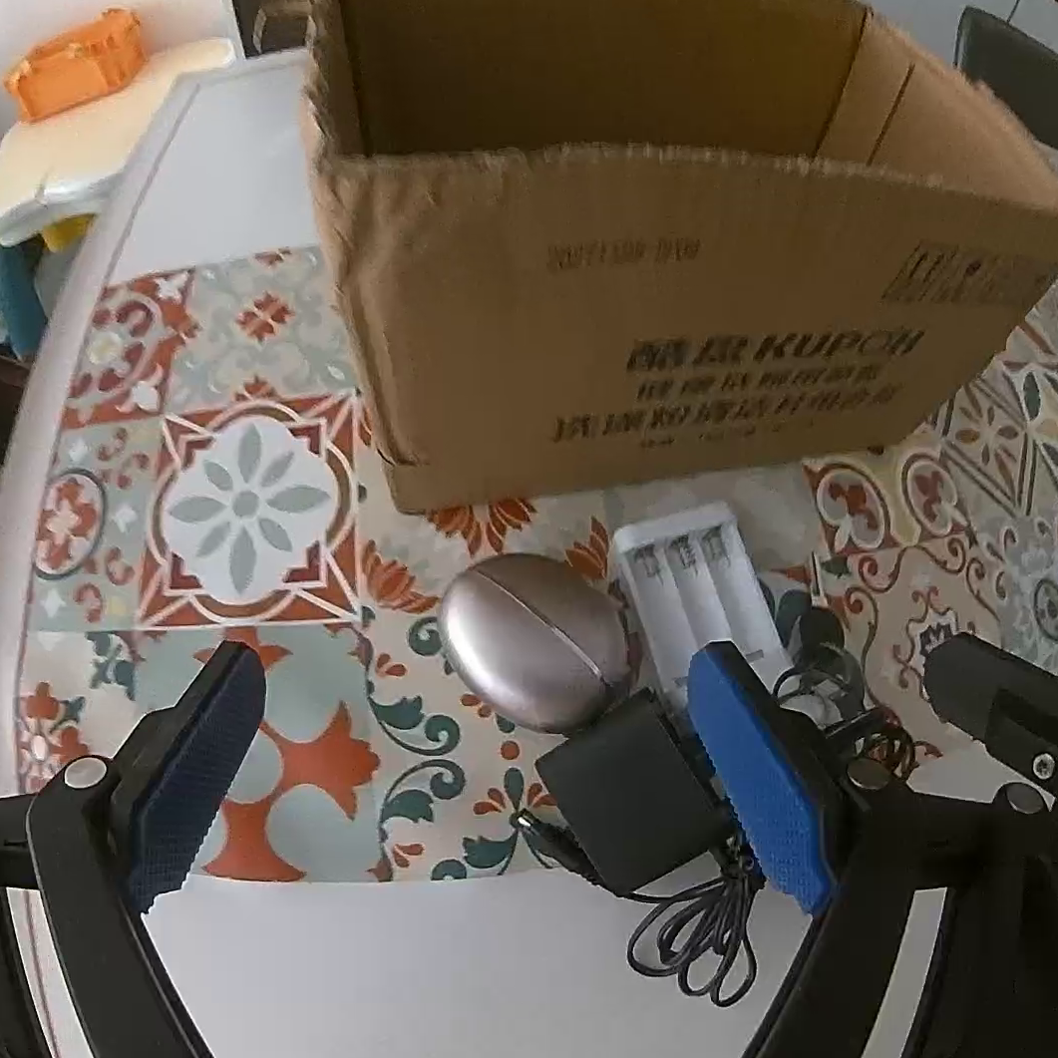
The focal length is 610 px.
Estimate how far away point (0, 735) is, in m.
0.18
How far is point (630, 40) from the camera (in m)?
0.19
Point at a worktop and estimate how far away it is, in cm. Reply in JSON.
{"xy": [384, 984], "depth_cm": 15.0}
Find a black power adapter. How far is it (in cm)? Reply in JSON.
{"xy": [628, 790], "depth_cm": 15.3}
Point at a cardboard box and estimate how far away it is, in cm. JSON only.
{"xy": [683, 326], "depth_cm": 13.8}
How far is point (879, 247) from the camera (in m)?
0.11
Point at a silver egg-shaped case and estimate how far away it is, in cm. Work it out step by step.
Position in the image: (533, 640)
Edge pixels: (487, 702), (586, 578)
Size in the image = √((586 - 487)² + (702 - 578)²) = 159 px
Actual size ≈ 5.0 cm
Distance = focal length × actual size / size in the image = 610 × 5.0 / 159 = 19.2 cm
